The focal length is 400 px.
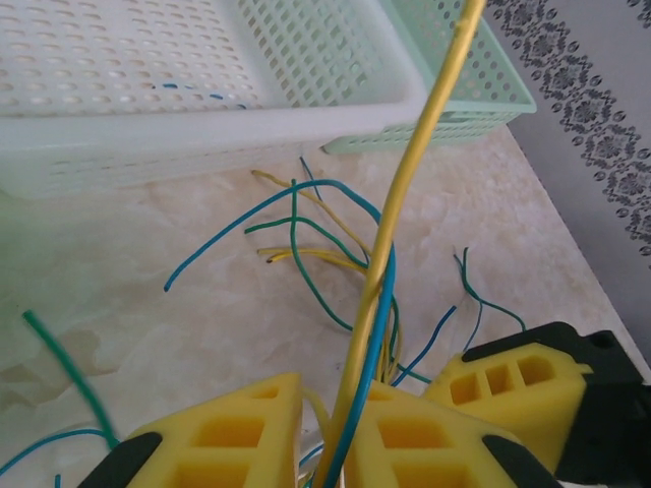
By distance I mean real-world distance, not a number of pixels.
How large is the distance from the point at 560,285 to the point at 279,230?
367 millimetres

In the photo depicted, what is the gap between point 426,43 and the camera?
1.640ft

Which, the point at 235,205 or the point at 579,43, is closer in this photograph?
the point at 235,205

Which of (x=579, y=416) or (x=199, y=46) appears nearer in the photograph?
(x=579, y=416)

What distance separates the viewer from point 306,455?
0.23 m

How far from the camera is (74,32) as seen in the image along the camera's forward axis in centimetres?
25.2

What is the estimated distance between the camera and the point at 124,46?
267mm

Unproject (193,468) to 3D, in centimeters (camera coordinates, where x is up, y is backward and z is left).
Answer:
(-3.3, -5.9, 1.9)

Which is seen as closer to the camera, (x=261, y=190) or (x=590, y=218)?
(x=261, y=190)

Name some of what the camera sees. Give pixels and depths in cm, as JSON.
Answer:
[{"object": "pale mint-green perforated basket", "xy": [478, 81], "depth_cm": 46.2}, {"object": "beige marbled table", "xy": [132, 275], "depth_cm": 21.8}]

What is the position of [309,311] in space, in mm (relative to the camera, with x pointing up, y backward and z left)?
(-43, -269, 6)

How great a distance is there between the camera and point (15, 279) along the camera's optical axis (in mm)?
189

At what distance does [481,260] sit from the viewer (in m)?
0.40

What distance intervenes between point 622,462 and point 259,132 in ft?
0.59

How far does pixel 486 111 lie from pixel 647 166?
13.09 inches

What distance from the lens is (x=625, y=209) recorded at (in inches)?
21.67

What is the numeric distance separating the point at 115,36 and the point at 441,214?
30.9cm

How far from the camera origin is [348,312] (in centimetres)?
28.5
